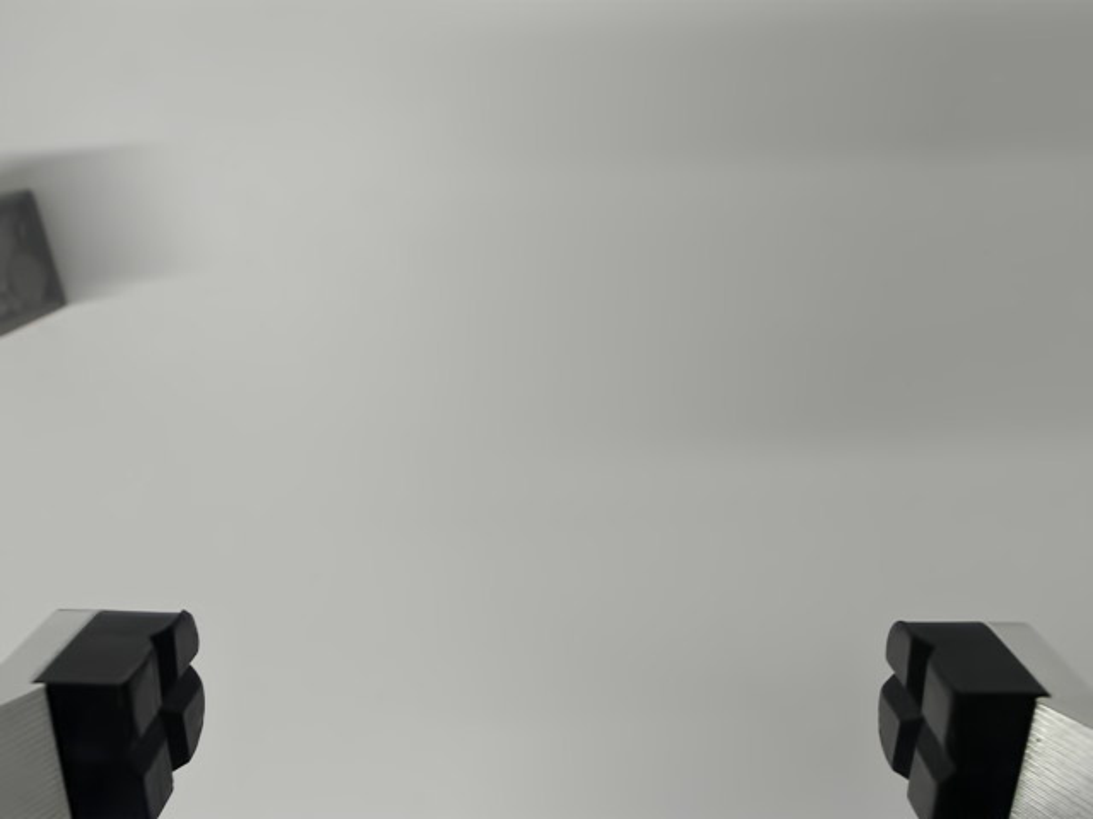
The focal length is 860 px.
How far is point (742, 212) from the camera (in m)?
0.382
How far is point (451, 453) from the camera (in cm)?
42.0
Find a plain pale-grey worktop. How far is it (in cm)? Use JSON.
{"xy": [564, 427], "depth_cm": 41.6}
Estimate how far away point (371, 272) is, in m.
0.390
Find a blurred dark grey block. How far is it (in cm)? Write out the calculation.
Pixel: (24, 258)
Opposite edges: (33, 195), (33, 319)
Size in pixels = 319 - 195 = 124 px
Actual size ≈ 5.6 cm
Depth = focal length · actual size / size in pixels = 860 · 5.6 / 124 = 38.8 cm
